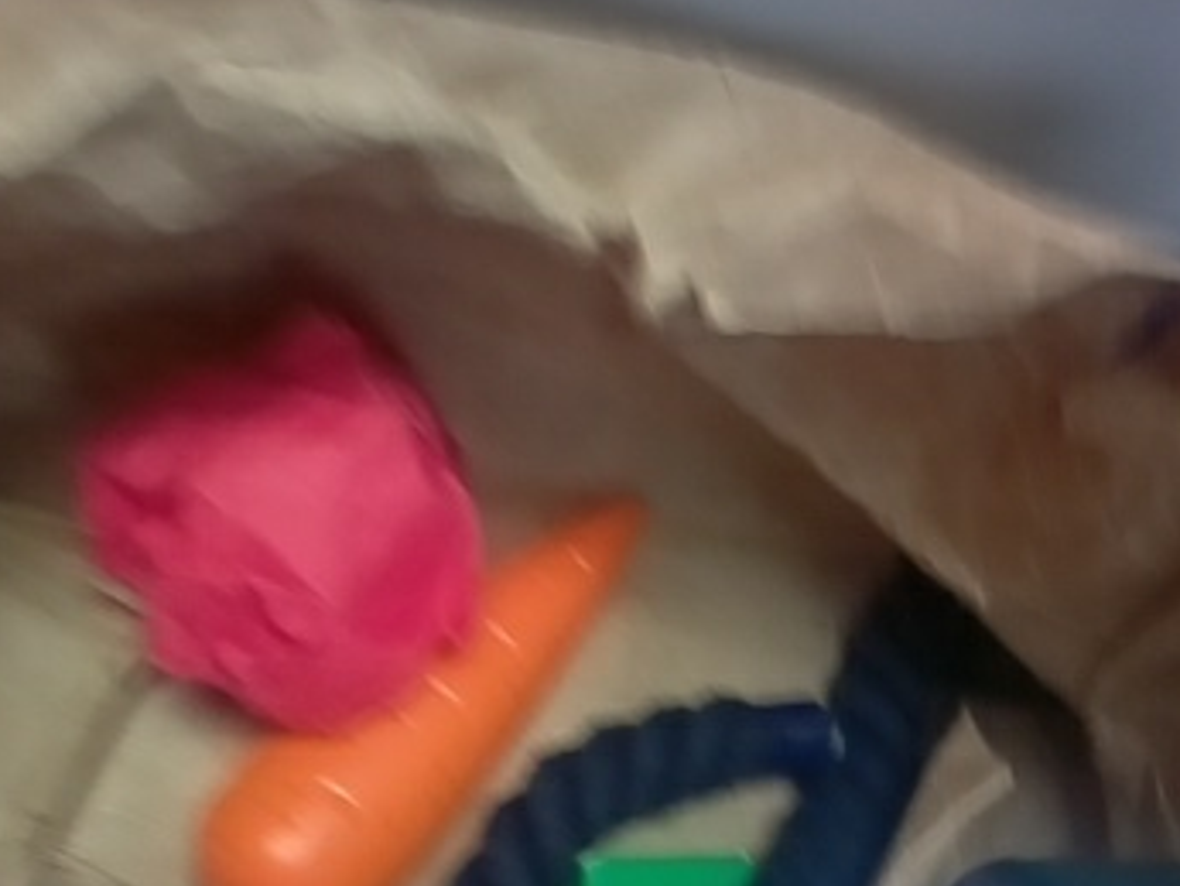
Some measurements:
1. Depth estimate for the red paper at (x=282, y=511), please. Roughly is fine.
About 14 centimetres
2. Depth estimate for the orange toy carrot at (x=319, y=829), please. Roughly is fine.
About 16 centimetres
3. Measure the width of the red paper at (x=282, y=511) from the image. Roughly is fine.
About 5 centimetres
